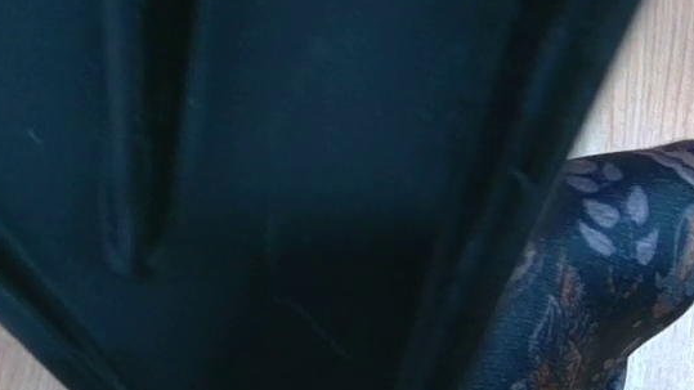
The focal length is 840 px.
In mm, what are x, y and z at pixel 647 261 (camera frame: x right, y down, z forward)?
(34, 7, 90)

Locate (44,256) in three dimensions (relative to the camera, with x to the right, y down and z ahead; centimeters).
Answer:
(-2.1, 0.5, 6.2)

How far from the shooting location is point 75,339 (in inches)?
2.58

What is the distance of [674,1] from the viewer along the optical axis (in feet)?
0.55

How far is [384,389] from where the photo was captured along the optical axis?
6.5 cm

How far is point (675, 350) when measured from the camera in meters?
0.15

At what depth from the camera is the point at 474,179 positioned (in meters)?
0.05

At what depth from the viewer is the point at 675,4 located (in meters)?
0.17

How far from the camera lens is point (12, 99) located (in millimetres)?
57

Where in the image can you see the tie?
[617, 265]

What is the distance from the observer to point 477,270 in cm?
5.8
